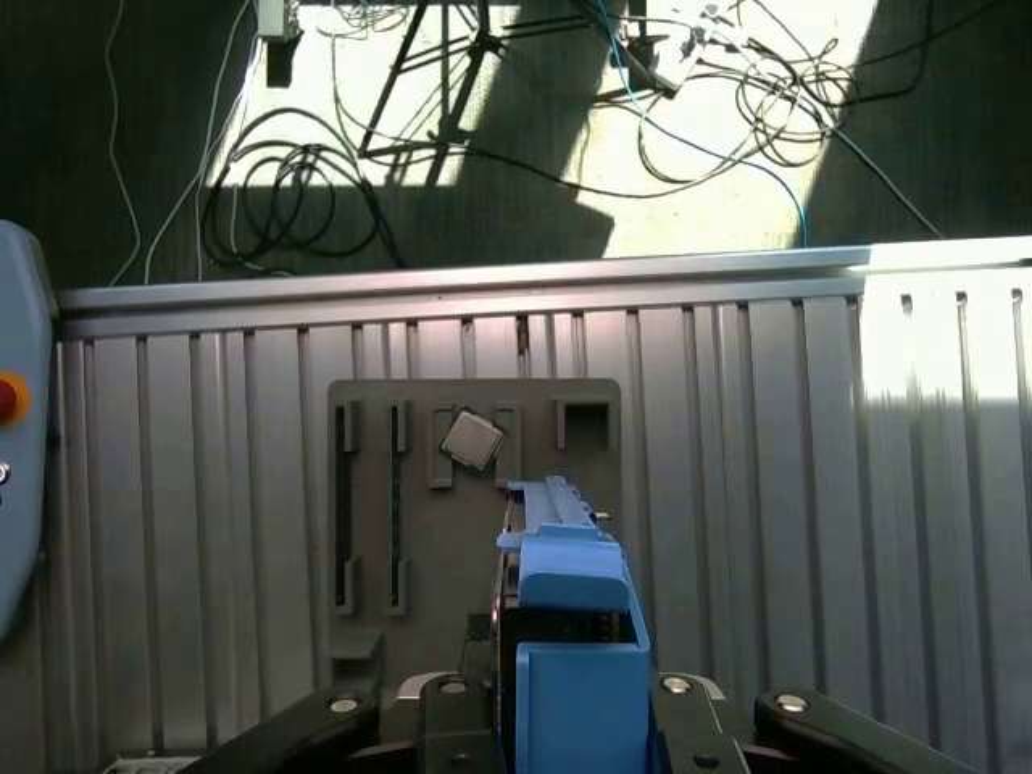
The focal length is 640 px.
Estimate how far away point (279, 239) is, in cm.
132.1
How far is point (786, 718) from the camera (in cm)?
10.4
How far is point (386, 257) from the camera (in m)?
1.313
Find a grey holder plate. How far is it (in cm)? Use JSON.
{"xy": [470, 486], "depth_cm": 44.7}
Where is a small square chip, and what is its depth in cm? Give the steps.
Pixel: (471, 437)
Edges: (448, 429), (497, 453)
Apparent span = √((497 − 448)² + (453 − 429)²) = 55 px
Physical span ≈ 3.8 cm
Distance from the camera = focal length × physical span ÷ apparent span = 640 × 3.8 ÷ 55 = 44.2 cm
